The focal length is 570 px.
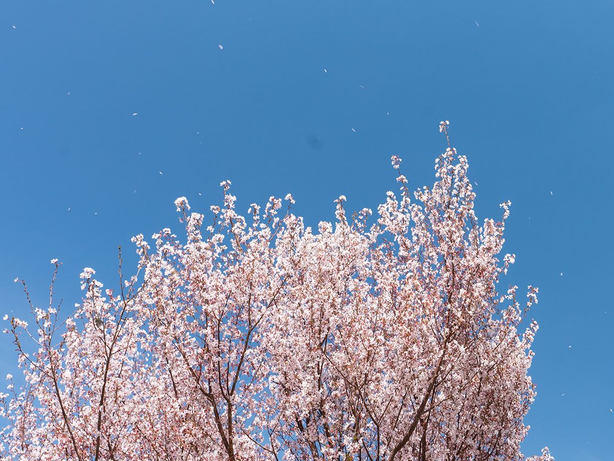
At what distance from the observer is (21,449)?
1074 cm

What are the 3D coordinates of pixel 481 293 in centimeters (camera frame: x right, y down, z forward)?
(286, 105, 983)

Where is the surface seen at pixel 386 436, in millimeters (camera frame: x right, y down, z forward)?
(1219, 3226, 9059)

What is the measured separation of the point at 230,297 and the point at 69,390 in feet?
11.7

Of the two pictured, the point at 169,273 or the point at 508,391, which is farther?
the point at 508,391

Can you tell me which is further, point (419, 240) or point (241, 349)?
point (419, 240)

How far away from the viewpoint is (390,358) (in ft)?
32.4

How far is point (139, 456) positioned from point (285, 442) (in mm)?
2568

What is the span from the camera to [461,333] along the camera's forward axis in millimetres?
9804

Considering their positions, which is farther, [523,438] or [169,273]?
[523,438]

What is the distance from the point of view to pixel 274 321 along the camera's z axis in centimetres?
973

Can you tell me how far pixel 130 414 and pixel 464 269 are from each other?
20.7 ft

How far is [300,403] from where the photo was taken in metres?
9.17

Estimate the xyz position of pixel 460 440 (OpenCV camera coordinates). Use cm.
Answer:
(276, 384, 1072)

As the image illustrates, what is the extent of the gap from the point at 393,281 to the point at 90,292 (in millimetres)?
5277

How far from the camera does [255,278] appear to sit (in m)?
9.28

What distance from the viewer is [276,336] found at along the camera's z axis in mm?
9706

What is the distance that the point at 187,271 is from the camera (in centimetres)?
938

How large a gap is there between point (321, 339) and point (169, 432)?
3.02 meters

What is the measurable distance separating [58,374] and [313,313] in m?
4.47

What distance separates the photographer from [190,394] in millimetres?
9342
